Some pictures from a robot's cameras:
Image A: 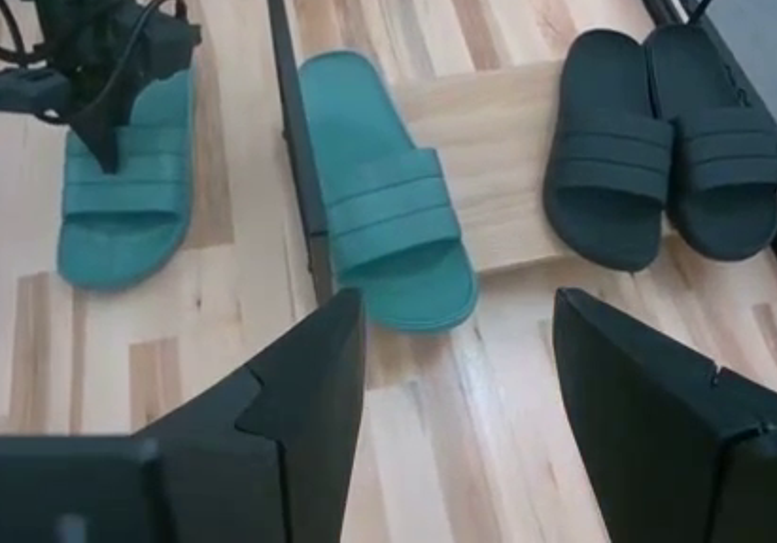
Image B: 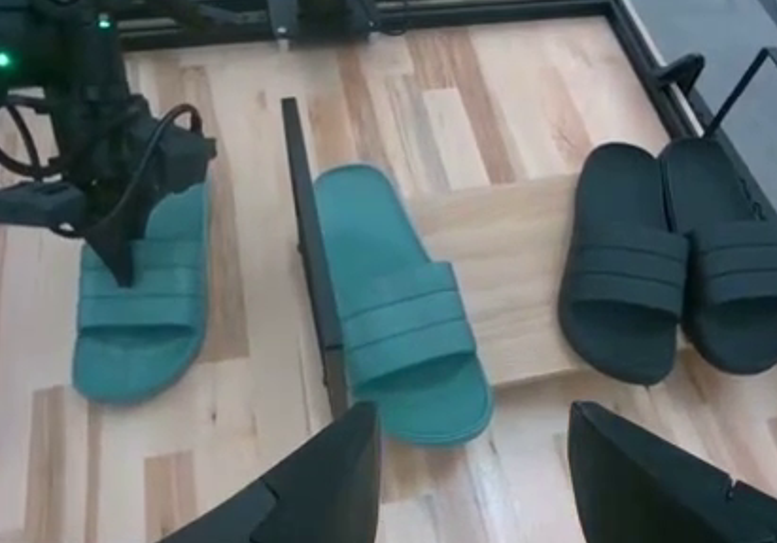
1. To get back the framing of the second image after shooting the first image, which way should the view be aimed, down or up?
Up
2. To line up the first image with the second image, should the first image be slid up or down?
Down
